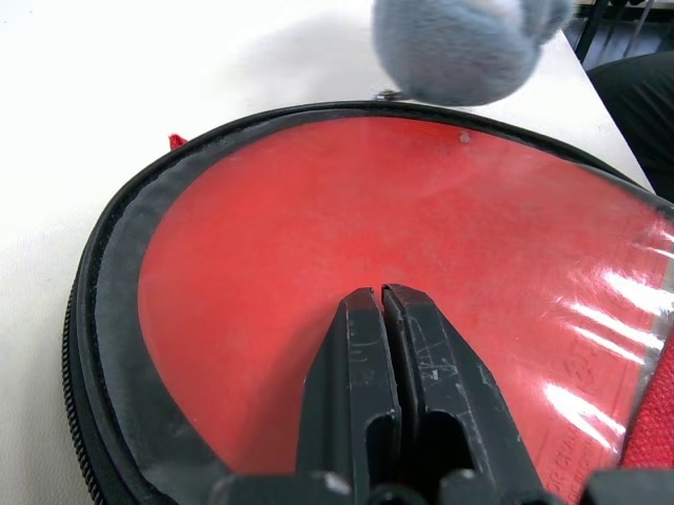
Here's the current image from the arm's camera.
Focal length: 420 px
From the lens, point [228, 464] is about 0.080 meters away.
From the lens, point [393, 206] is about 0.138 meters away.
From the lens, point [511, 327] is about 0.111 meters away.
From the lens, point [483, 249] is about 0.128 meters away.
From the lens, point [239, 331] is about 0.103 meters away.
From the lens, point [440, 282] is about 0.119 meters away.
